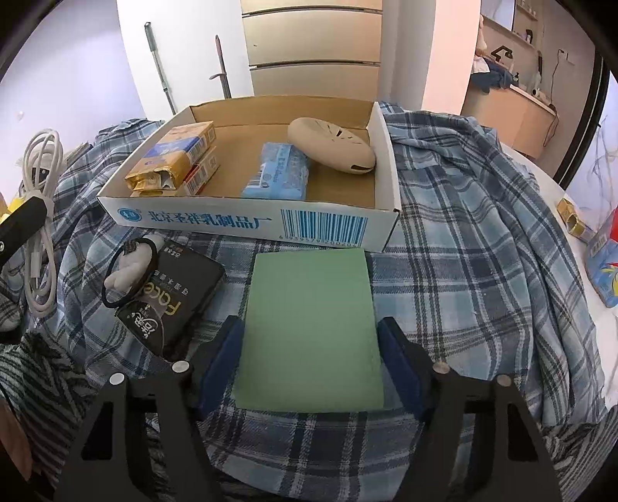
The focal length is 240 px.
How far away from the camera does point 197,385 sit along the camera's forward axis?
6.6cm

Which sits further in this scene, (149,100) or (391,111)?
(149,100)

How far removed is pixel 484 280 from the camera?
0.132m

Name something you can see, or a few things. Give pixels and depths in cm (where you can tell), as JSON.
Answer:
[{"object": "blue plaid cloth", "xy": [464, 216], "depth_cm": 16.9}, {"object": "flat green sponge sheet", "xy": [309, 328], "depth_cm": 11.8}, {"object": "hair tie", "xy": [129, 270]}, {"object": "blue tissue pack", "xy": [278, 176], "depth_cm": 15.6}, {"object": "black packet", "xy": [174, 294], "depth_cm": 11.4}, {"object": "shallow cardboard box", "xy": [247, 222], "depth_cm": 14.5}]

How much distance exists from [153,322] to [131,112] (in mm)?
3311

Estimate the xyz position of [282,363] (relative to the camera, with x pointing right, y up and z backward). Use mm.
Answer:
(-12, -51, -107)

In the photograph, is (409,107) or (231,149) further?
(409,107)

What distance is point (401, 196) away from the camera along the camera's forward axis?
7.18 inches

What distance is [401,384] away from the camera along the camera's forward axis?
78mm

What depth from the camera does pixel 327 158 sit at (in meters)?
0.166

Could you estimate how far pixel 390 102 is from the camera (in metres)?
1.219

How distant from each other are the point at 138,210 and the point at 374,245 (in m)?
0.175

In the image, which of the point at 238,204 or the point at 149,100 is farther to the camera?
the point at 149,100

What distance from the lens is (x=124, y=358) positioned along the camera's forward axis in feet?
0.352

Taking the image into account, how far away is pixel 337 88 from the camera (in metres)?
0.781

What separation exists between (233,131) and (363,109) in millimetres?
156

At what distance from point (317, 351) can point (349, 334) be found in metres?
0.018

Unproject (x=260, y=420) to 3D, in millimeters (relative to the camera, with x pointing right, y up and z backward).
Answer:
(-23, -80, -95)
